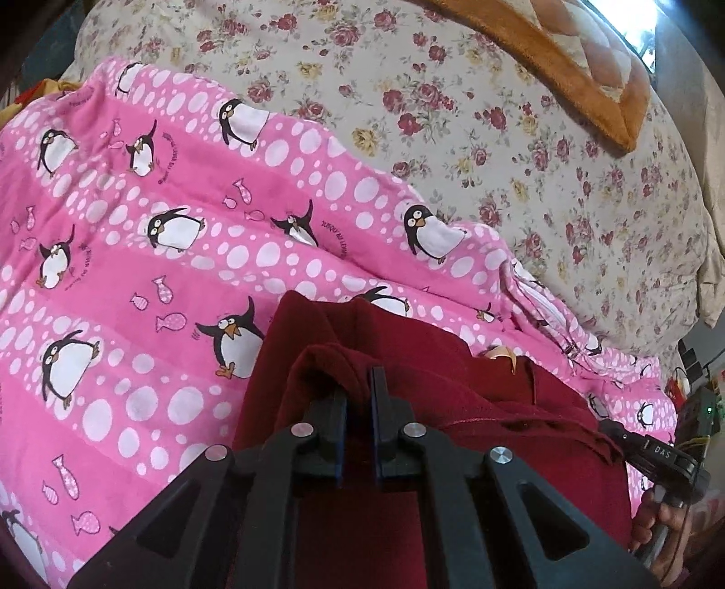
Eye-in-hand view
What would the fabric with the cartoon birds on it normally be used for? Covering a bed
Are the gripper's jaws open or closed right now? Mostly closed
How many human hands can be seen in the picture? One
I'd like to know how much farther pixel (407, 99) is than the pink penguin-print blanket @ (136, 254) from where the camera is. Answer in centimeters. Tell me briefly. 5.3 centimeters.
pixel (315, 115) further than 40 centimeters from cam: No.
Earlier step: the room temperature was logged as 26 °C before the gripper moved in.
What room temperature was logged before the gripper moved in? The logged room temperature was 26 °C.
